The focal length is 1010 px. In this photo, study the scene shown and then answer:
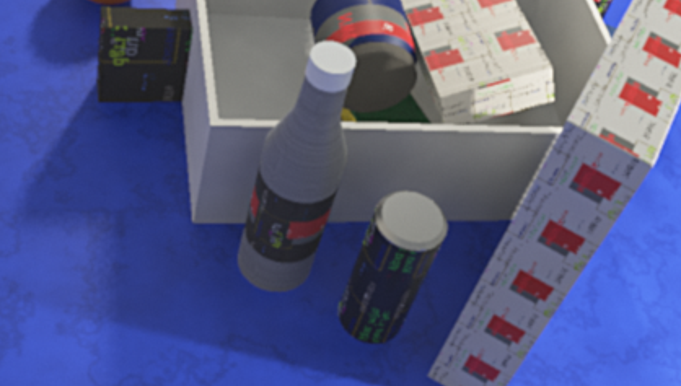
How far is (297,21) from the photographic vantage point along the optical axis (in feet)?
3.335

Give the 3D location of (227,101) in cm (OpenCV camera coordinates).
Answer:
(-10.3, -8.3, 92.7)

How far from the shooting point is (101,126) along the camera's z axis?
883 mm

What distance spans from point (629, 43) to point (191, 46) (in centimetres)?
39.1

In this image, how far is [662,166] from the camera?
39.44 inches

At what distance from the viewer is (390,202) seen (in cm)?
71.8

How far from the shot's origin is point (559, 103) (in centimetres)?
100.7

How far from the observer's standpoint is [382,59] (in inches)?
33.82

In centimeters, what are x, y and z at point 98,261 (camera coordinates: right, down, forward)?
(-18.5, 5.2, 79.8)

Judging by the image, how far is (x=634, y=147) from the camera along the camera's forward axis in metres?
0.565

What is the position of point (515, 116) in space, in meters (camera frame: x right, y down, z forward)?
(0.175, -0.077, 0.998)

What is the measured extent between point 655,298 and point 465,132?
248 mm

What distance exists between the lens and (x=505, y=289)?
68.5 cm

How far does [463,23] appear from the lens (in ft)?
2.940

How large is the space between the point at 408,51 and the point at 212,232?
0.229 metres
